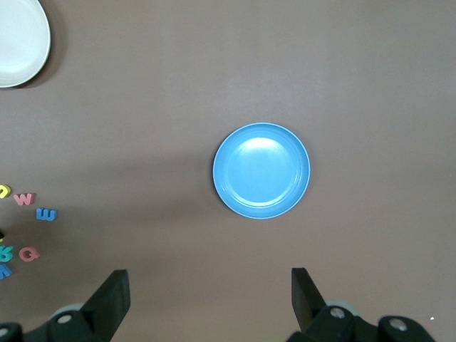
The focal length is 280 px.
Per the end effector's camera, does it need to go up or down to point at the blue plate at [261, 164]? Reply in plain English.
In the wrist camera image, pointing straight at the blue plate at [261, 164] requires the gripper to move up.

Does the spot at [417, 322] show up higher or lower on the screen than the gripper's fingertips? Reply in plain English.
In the image, the spot at [417, 322] appears lower than the gripper's fingertips.

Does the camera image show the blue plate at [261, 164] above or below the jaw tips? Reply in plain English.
In the camera image, the blue plate at [261, 164] is above the jaw tips.

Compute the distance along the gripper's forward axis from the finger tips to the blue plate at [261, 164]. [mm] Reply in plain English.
The remaining forward travel before the fingers are even with the blue plate at [261, 164] is 412 mm.

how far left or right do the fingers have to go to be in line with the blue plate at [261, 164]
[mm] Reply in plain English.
The arm's lateral step to align the jaws with the blue plate at [261, 164] is 81 mm to the right.

